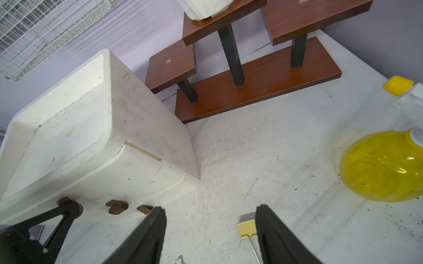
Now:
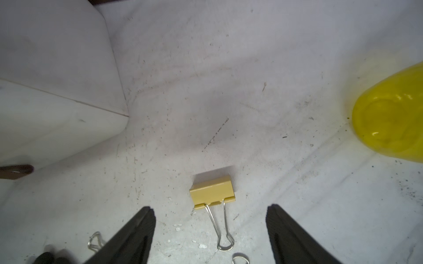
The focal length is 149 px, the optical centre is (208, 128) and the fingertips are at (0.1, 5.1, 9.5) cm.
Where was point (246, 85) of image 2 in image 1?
[266, 157]
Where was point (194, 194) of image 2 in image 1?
[239, 227]
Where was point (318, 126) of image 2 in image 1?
[318, 181]
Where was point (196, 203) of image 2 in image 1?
[241, 235]
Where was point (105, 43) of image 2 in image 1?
[189, 141]
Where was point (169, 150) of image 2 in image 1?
[223, 199]
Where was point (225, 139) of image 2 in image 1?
[257, 191]
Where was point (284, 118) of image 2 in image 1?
[293, 177]
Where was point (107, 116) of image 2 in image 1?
[193, 178]
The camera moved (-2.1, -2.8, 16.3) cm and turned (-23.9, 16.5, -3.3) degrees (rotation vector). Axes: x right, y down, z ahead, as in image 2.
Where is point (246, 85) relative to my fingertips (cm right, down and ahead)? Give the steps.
In image 1: (266, 157)
Lens distortion: small
Corrected for the turn = (266, 157) rotated by (23.9, -16.5, 3.3) degrees = (220, 96)
Shift in x = 220 − 246 = -26 px
Pixels from centre = 220 − 208 = 12 px
Depth = (focal length × move right − pixels from centre × move ahead) ÷ shift = (149 × (-2.1) − 12 × 16.3) ÷ (-26) = (-312.9 − 195.6) ÷ (-26) = -508.5 ÷ (-26) = 19.6 cm
Right of the camera ≈ 5.1 cm
Down from the camera ≈ -5.3 cm
Offset = (right, down, depth) − fingertips = (5.1, -5.3, 19.6) − (0.1, 5.1, 9.5) = (5.0, -10.4, 10.1) cm
Would closing now pinch that exact spot? no
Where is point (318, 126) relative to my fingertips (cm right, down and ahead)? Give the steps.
In image 1: (318, 181)
Lens distortion: small
Corrected for the turn = (318, 181) rotated by (23.9, -16.5, 3.3) degrees = (257, 118)
Shift in x = 257 − 318 = -61 px
Pixels from centre = 257 − 208 = 49 px
Depth = (focal length × move right − pixels from centre × move ahead) ÷ shift = (149 × (-2.1) − 49 × 16.3) ÷ (-61) = (-312.9 − 798.7) ÷ (-61) = -1111.6 ÷ (-61) = 18.2 cm
Right of the camera = (x − centre x) × depth ÷ focal length = (318 − 208) × 18.2 ÷ 149 = 13.4 cm
Down from the camera = (y − centre y) × depth ÷ focal length = (126 − 128) × 18.2 ÷ 149 = -0.2 cm
Offset = (right, down, depth) − fingertips = (13.4, -0.2, 18.2) − (0.1, 5.1, 9.5) = (13.3, -5.3, 8.7) cm
Would closing now pinch that exact spot? no
